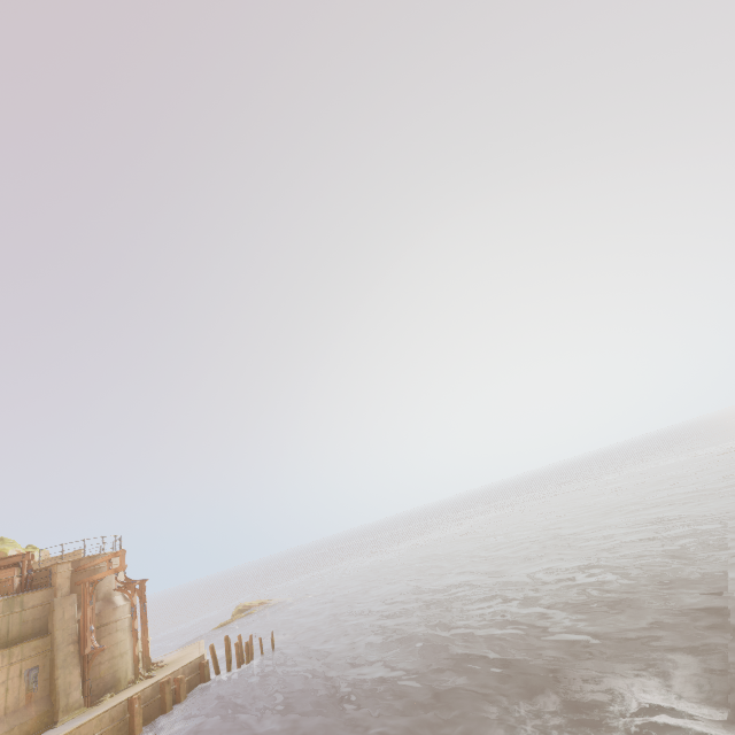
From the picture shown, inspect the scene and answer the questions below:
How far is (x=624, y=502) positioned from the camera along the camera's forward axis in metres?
43.0

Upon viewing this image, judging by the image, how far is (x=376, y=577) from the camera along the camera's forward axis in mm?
47281

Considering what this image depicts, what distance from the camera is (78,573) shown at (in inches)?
811

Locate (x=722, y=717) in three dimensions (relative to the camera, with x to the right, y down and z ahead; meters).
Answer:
(8.58, 8.44, 8.87)

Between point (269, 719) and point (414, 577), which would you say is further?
point (414, 577)

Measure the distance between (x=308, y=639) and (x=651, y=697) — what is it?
24.5m

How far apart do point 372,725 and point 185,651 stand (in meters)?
17.6

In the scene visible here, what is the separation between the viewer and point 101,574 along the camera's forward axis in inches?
778

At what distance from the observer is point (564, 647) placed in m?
14.6

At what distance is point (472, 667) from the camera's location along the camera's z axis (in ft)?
50.2

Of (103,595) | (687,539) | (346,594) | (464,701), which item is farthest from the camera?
(346,594)

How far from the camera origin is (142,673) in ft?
66.9

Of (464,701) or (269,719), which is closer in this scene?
(464,701)

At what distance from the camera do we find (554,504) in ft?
207

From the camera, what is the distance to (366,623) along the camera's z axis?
27.2 meters

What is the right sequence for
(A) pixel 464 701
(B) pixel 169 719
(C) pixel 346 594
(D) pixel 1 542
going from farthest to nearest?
(C) pixel 346 594
(D) pixel 1 542
(B) pixel 169 719
(A) pixel 464 701

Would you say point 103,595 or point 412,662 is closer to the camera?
point 412,662

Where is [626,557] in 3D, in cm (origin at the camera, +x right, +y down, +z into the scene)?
(1620, 1189, 2298)

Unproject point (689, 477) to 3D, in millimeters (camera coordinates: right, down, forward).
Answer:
(40294, 13719, 45969)

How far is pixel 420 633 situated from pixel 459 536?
43.3 metres

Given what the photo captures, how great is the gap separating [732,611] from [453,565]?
28155 millimetres

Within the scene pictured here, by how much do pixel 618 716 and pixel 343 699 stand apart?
1122 centimetres

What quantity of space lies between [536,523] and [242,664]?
39.9 meters
